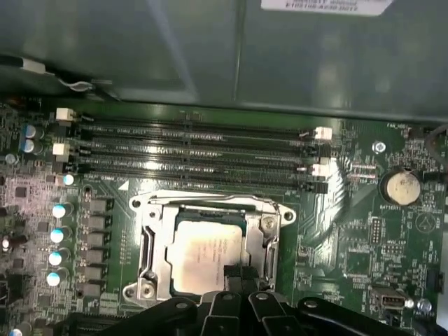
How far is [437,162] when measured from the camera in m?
0.169

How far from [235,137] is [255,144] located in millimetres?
13

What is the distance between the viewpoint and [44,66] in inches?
5.25

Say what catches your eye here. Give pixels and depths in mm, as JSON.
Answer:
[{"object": "motherboard", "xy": [336, 231], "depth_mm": 171}, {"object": "cpu", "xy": [210, 254], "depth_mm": 165}]

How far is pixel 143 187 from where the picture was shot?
0.568 feet

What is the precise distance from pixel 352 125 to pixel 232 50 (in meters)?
0.107

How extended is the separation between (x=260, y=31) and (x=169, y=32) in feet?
0.096

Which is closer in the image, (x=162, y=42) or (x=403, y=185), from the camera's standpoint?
(x=162, y=42)

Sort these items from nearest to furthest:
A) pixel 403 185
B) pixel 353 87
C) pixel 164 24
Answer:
pixel 164 24, pixel 353 87, pixel 403 185

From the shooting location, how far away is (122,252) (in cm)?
17.3

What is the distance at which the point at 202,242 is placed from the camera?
165 millimetres

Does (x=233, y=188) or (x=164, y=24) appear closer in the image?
(x=164, y=24)

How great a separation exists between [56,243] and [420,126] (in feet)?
0.787

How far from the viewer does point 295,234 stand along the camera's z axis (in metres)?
0.172

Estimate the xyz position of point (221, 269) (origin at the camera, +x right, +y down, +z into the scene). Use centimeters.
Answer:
(-0.1, 5.8, 16.5)

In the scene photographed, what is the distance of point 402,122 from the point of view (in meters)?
0.170

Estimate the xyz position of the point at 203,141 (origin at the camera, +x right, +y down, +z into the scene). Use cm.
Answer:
(-1.3, -1.8, 17.1)

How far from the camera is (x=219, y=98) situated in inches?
6.23
